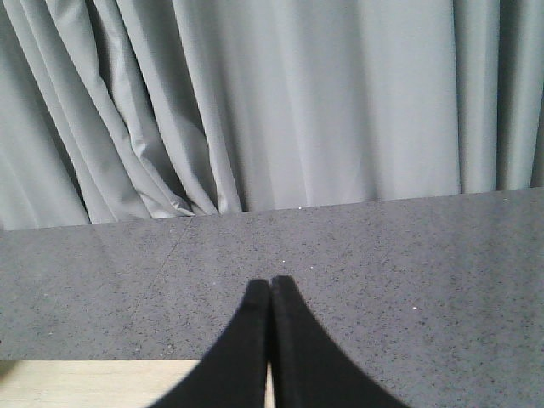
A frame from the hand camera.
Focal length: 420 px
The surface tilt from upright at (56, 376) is 90 degrees.
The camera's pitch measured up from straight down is 63 degrees.
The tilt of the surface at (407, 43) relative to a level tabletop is 88 degrees.
